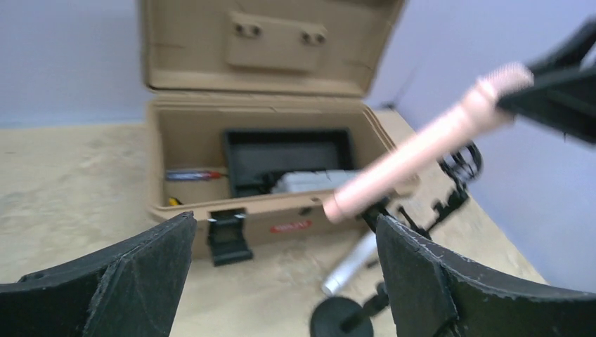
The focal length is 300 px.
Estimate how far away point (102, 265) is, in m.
0.081
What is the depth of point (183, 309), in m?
0.455
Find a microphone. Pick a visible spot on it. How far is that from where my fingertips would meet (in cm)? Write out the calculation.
Where the fingertips would meet: at (286, 220), depth ≈ 14.8 cm
Microphone: at (474, 116), depth ≈ 26.1 cm
Forward = object depth − fingertip depth = 26.1 − 14.8 = 11.3 cm
Right of the fingertips ≈ 15.7 cm
Down from the fingertips ≈ -7.2 cm
Distance = √(forward² + right² + down²) = √(11.3² + 15.7² + (-7.2)²) = 20.6 cm
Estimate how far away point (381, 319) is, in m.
0.531
